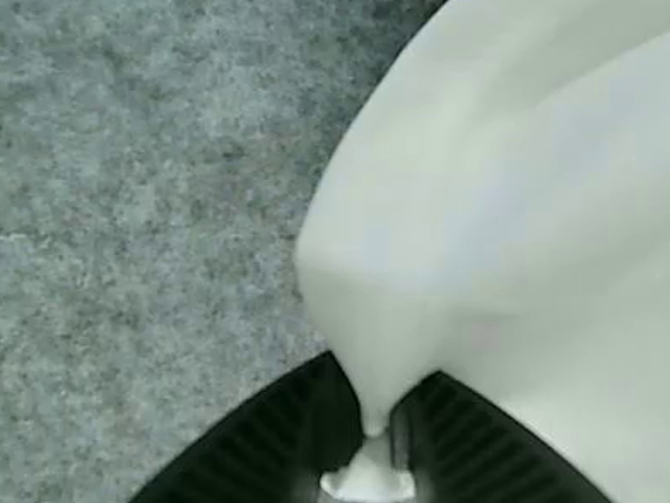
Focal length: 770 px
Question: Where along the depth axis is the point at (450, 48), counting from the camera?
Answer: About 12.3 cm.

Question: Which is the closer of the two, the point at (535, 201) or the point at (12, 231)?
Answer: The point at (535, 201).

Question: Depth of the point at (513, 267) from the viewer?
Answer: About 12.9 cm.

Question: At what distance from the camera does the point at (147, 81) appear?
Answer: About 14.3 cm.

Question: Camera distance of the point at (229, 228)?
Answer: About 15.0 cm.

